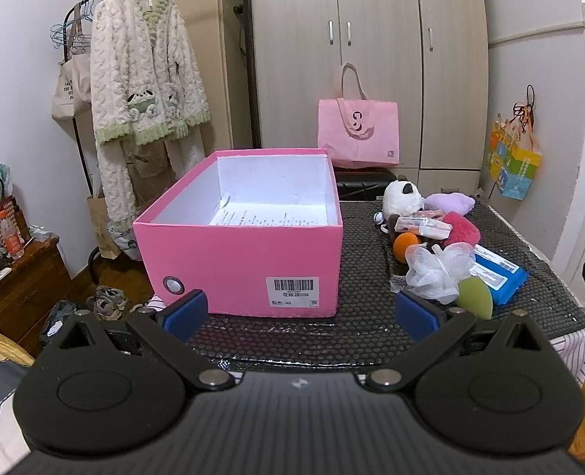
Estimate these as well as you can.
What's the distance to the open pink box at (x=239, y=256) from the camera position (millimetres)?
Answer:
265 mm
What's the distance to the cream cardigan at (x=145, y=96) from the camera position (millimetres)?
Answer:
856 mm
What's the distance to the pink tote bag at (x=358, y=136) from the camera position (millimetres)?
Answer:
1047 mm
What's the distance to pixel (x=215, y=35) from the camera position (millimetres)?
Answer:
1059 mm
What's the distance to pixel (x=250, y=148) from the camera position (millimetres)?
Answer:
1481 mm
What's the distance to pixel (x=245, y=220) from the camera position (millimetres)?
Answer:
496 mm
